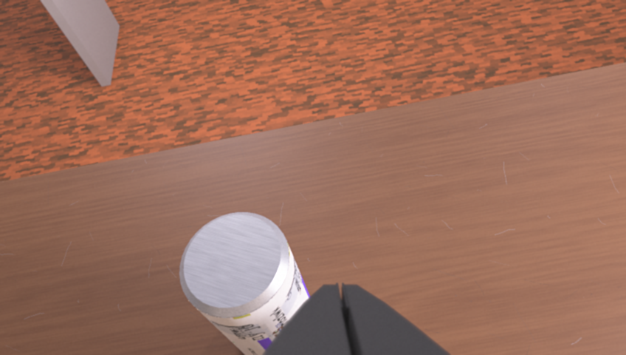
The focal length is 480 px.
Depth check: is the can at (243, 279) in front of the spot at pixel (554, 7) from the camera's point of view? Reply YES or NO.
YES
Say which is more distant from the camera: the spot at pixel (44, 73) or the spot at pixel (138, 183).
The spot at pixel (44, 73)
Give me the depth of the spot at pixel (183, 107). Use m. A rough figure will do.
1.8 m
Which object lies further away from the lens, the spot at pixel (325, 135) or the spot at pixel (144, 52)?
The spot at pixel (144, 52)
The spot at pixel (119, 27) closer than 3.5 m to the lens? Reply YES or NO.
YES
